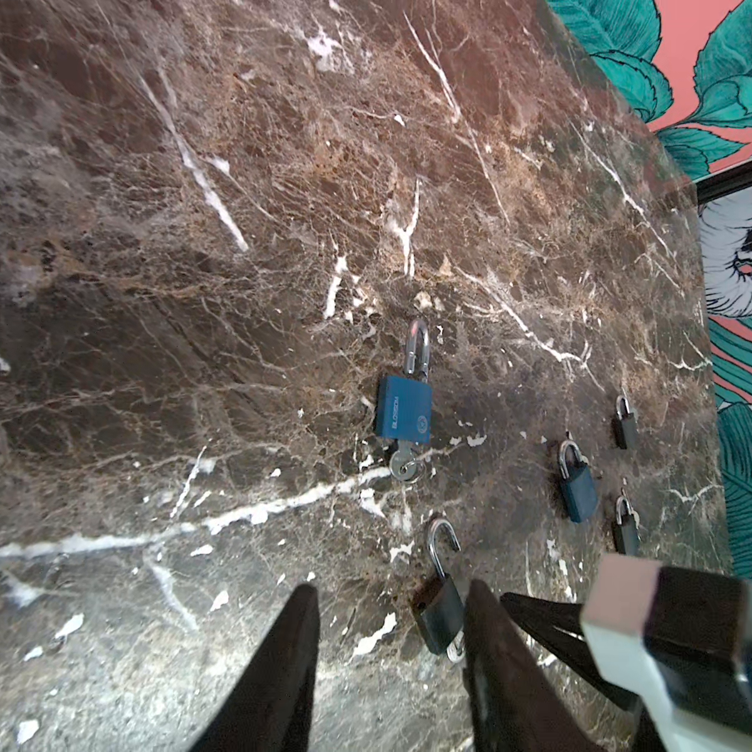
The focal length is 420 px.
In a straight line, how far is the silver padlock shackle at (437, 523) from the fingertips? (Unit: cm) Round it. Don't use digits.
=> Nineteen centimetres
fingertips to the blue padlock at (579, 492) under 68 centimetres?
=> Yep
